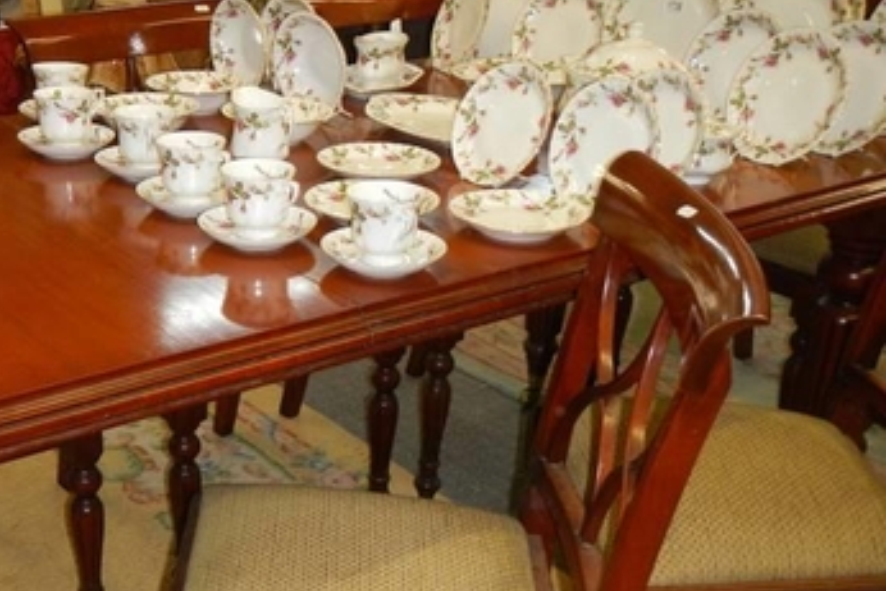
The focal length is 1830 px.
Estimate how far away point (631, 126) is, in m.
2.217
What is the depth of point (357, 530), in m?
2.034
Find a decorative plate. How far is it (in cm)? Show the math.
Pixel: (787, 95)
Endpoints: (751, 159), (823, 31)
Apparent size = sqrt((823 - 751)**2 + (159 - 31)**2) = 147 px
Actual size ~ 19.1 cm
Depth = focal length * actual size / apparent size = 1830 * 19.1 / 147 = 237.8 cm
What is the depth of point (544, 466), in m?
2.153
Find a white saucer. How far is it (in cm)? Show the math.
Pixel: (339, 200)
Endpoints: (306, 198), (439, 203)
Apparent size = sqrt((439 - 306)**2 + (203 - 198)**2) = 133 px
Actual size ~ 15.9 cm
Depth = focal length * actual size / apparent size = 1830 * 15.9 / 133 = 218.8 cm
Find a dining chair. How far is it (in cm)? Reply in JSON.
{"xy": [451, 579], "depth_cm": 196.8}
